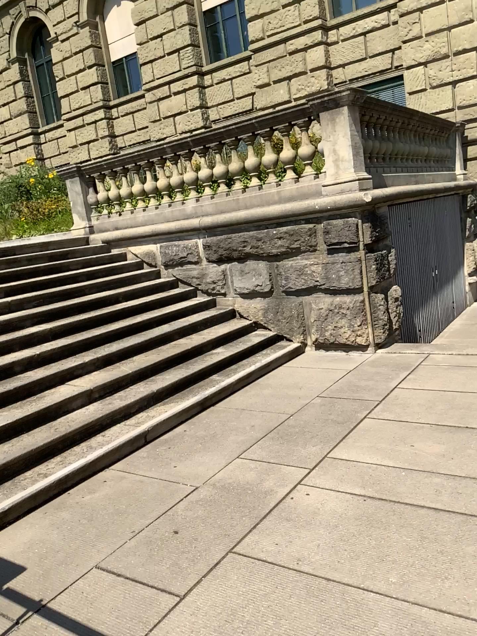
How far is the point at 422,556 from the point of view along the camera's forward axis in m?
2.42

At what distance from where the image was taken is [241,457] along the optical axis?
3.76m

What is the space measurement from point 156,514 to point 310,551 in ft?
3.28

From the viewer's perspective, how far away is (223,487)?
3348 millimetres

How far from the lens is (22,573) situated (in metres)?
2.73

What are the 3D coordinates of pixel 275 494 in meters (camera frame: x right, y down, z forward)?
(0.23, 1.10, 3.17)

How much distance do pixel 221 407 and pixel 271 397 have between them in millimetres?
479

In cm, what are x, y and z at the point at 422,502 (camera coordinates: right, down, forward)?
(101, 104, 288)

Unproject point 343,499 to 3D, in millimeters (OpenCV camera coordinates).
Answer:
(601, 1072, 3012)

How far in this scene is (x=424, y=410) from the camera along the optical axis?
421 cm

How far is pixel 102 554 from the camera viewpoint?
9.18ft

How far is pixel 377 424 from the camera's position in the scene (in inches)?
158

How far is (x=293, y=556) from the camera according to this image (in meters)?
2.55

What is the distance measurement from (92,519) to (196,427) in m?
1.45

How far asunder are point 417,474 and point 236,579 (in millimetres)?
1355

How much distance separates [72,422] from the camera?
4.28m
